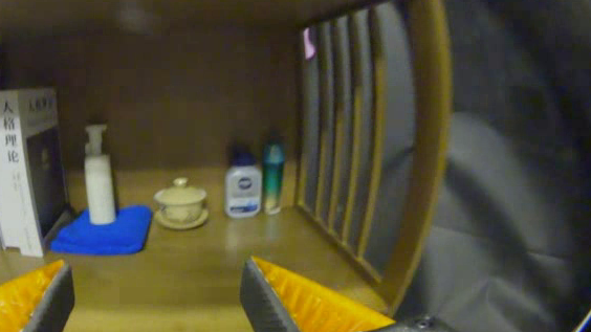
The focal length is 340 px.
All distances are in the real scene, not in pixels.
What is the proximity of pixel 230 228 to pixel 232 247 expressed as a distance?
69 mm

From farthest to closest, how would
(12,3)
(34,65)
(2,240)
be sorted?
(34,65) > (2,240) > (12,3)

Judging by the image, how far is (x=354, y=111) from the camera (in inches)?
16.29

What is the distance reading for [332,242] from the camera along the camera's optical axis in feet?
1.618

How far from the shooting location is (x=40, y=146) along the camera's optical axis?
1.208ft

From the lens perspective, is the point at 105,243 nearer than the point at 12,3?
No

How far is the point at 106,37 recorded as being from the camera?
44.7cm

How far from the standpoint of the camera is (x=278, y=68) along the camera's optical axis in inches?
22.39

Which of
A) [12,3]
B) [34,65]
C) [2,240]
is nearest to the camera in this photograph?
[12,3]

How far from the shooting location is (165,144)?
1.758ft

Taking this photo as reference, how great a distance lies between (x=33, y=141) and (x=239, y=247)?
0.342 metres

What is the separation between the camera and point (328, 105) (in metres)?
0.486

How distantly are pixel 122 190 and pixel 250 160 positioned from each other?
0.764 ft

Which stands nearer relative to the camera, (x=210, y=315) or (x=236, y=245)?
(x=210, y=315)

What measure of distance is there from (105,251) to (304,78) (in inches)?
17.43

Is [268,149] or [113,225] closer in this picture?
[113,225]

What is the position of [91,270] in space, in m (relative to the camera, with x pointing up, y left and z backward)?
(-0.165, 0.245, -0.357)

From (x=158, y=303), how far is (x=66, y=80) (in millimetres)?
429

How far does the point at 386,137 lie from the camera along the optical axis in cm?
96.6

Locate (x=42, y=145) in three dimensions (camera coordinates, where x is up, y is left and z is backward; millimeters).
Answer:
(28, 352, -378)

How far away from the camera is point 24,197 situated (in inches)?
12.86

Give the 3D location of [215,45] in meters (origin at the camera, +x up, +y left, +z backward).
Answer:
(0.230, 0.124, -0.520)

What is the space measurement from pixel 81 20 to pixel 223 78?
26.0 centimetres
